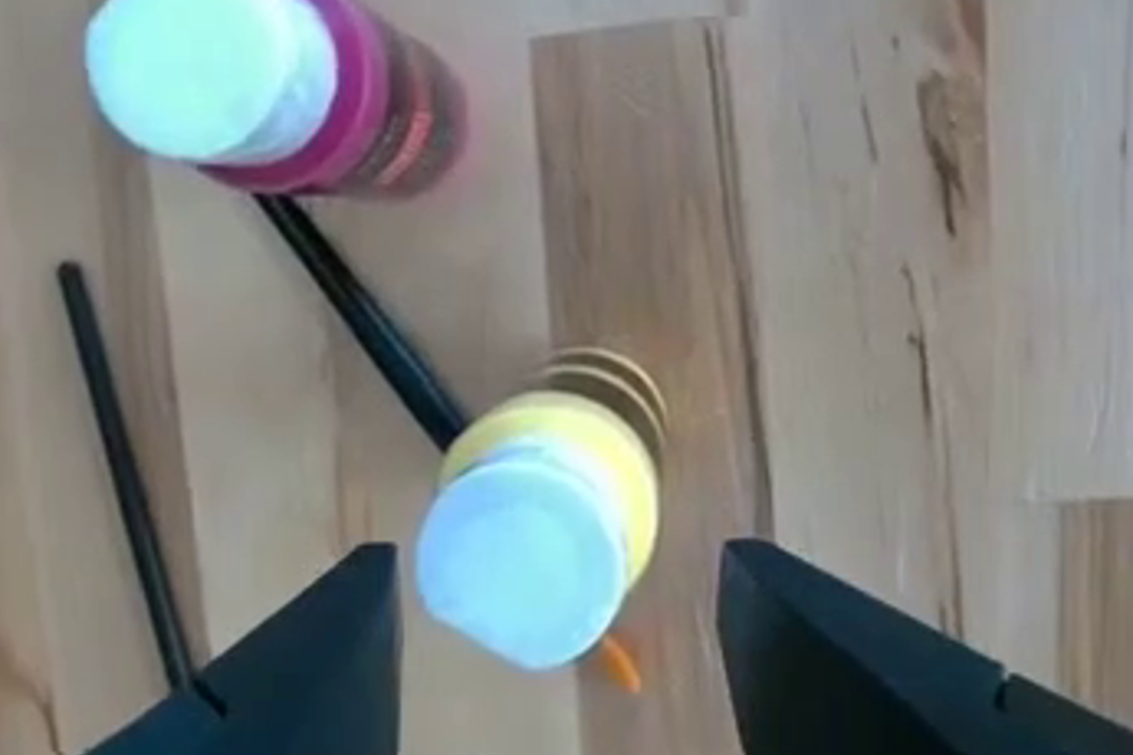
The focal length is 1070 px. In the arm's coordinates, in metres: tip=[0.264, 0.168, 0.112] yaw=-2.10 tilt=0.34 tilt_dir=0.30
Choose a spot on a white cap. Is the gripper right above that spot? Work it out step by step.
White cap: pixel (523, 520)
Where the gripper would land: (613, 518)
Offset right in the image ≈ -0.010 m
Offset up in the image ≈ 0.000 m
Image right, in the arm's axes = (cos(yaw), sin(yaw)) = (cos(-2.10), sin(-2.10)) = (-0.505, -0.863)
Image up, in the arm's axes = (-sin(yaw), cos(yaw)) = (0.863, -0.505)
Move = offset right × image right + offset up × image up = -0.010 × (-0.505, -0.863) + 0.000 × (0.863, -0.505) = (0.005, 0.009) m
New position = tip + move = (0.264, 0.168) + (0.005, 0.009) = (0.269, 0.177) m
Distance to move = √(0.005² + 0.009²) = 0.010 m
Lined up (within 0.02 m)? 0.010 < 0.02, so yes
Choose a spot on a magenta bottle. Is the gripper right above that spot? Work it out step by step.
Magenta bottle: pixel (267, 77)
Where the gripper would land: (613, 518)
Offset right in the image ≈ -0.043 m
Offset up in the image ≈ 0.055 m
Image right, in the arm's axes = (cos(yaw), sin(yaw)) = (cos(-2.10), sin(-2.10)) = (-0.505, -0.863)
Image up, in the arm's axes = (-sin(yaw), cos(yaw)) = (0.863, -0.505)
Move = offset right × image right + offset up × image up = -0.043 × (-0.505, -0.863) + 0.055 × (0.863, -0.505) = (0.069, 0.009) m
New position = tip + move = (0.264, 0.168) + (0.069, 0.009) = (0.333, 0.177) m
Distance to move = √(0.069² + 0.009²) = 0.070 m
Lined up (within 0.02 m)? 0.070 ≥ 0.02, so no
